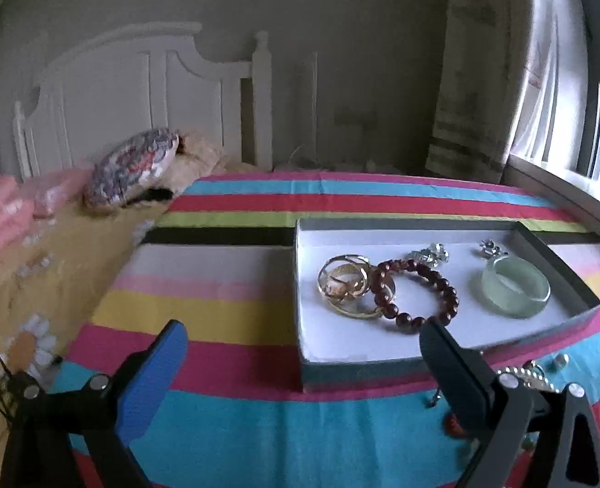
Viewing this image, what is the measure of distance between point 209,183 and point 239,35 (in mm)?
813

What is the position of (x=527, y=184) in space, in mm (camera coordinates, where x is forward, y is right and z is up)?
(577, 622, 163)

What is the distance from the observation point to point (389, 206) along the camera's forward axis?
0.40 meters

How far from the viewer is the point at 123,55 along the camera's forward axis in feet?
2.81

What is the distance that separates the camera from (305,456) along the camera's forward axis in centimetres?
12.0

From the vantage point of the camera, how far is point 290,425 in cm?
13.7

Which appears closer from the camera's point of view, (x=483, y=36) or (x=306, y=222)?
(x=306, y=222)

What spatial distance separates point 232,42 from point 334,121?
53.5 centimetres

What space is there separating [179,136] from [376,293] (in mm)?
1033

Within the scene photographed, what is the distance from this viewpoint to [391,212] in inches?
14.97

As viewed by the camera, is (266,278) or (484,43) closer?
(266,278)

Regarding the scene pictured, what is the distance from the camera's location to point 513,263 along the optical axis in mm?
237

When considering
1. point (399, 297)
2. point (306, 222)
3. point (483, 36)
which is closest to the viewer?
point (399, 297)

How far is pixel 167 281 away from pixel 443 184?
50.3 cm

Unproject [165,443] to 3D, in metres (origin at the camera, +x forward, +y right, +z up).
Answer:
(0.119, -0.077, -0.114)

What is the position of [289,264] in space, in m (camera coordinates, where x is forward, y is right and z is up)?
(0.274, -0.010, -0.020)

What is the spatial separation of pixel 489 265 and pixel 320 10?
1111 millimetres

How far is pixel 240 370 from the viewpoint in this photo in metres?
0.17

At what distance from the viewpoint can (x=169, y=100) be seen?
38.93 inches

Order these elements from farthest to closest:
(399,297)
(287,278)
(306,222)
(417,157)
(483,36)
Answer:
(417,157)
(483,36)
(306,222)
(287,278)
(399,297)

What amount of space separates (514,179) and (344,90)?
71.2 cm

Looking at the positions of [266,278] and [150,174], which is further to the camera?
[150,174]

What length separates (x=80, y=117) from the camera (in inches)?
38.34
